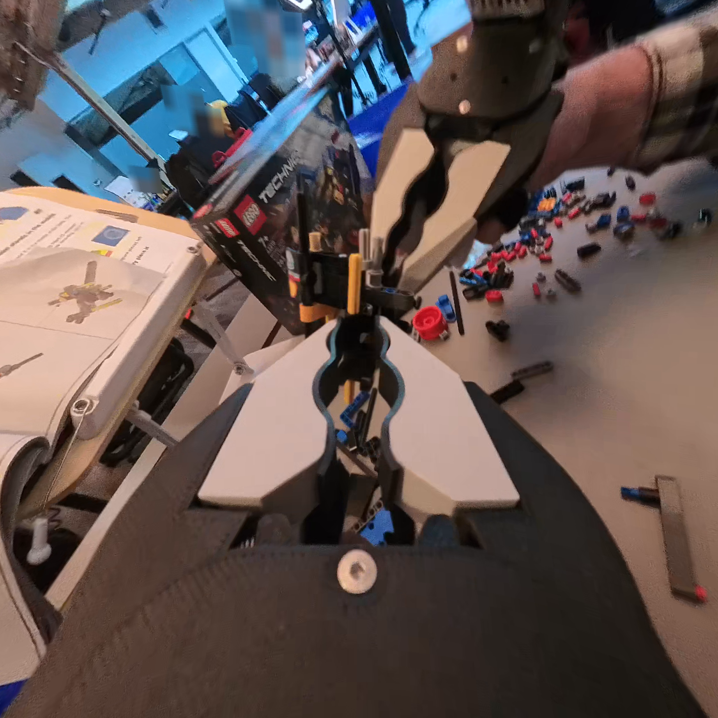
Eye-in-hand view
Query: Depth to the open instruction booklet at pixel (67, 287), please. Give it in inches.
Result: Looks like 11 in.
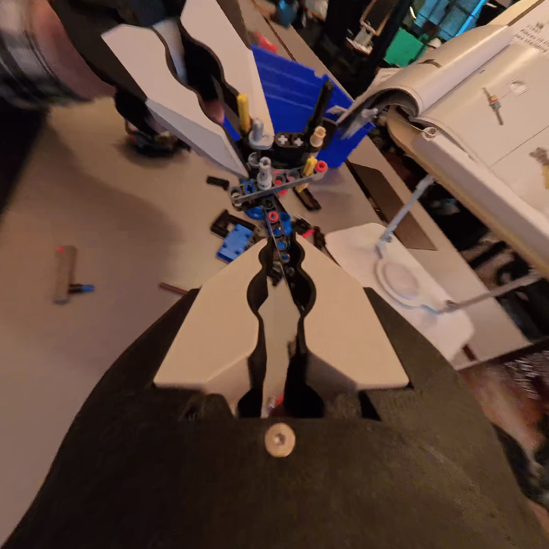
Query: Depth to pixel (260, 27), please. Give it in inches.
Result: Looks like 35 in.
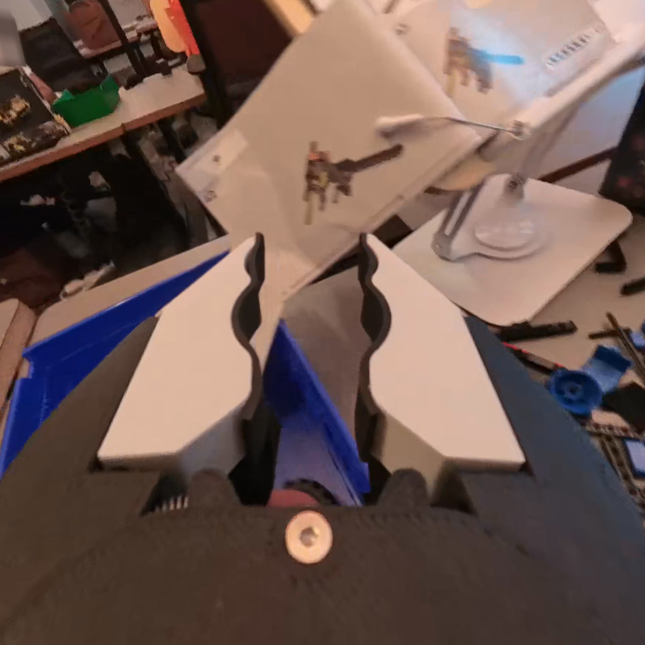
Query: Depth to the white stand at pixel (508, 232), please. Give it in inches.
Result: Looks like 16 in.
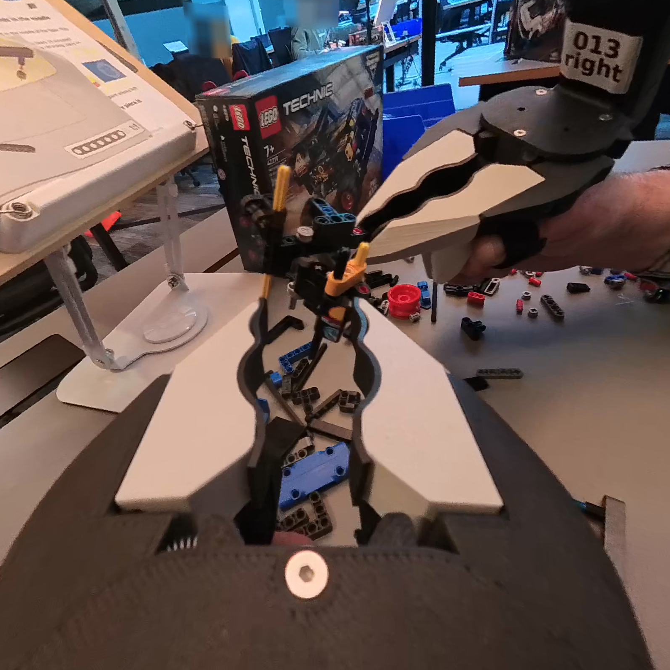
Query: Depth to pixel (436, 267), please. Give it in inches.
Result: Looks like 8 in.
